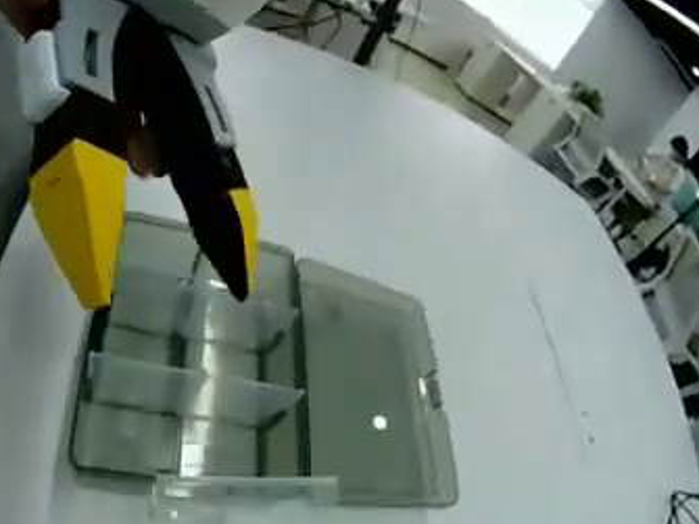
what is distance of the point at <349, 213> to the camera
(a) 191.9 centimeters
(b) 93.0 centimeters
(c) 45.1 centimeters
(c)
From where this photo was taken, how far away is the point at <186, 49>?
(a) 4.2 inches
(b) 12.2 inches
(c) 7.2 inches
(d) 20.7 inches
(c)
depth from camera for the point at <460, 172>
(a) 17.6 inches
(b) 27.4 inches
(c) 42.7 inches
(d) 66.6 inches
(b)
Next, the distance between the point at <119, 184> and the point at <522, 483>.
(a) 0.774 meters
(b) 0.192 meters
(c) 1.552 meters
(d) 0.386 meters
(d)
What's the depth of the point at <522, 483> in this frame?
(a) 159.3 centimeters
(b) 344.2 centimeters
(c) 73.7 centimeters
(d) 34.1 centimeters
(d)
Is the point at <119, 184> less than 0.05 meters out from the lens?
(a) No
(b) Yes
(a)
